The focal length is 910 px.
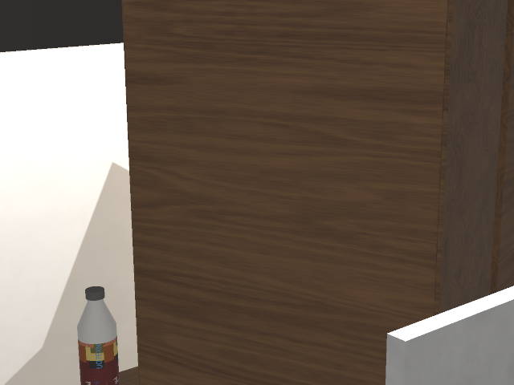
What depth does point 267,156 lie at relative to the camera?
1.084 meters

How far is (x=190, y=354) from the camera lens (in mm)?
1210

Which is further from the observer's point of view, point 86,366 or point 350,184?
point 86,366

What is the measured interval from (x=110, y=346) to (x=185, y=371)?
255 mm

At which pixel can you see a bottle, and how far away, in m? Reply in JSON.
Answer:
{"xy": [97, 342], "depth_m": 1.424}

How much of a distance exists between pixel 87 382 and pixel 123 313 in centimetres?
37.4

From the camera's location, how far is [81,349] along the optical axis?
1.437m

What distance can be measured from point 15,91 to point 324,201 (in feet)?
2.439

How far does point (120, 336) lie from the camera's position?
1821 mm

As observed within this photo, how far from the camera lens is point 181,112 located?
112.9cm

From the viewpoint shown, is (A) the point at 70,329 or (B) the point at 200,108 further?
(A) the point at 70,329

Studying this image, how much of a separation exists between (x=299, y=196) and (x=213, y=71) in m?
0.182

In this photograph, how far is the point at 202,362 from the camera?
1203mm

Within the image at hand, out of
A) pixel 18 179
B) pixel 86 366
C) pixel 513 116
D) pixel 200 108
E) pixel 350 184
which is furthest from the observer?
pixel 18 179

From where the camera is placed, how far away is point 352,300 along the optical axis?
1072mm

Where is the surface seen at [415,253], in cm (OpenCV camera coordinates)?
(17.7, 6.9, 102.0)

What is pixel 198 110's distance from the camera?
1.116m

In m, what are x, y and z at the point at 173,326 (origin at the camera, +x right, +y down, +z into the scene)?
(-0.111, 0.179, 1.213)
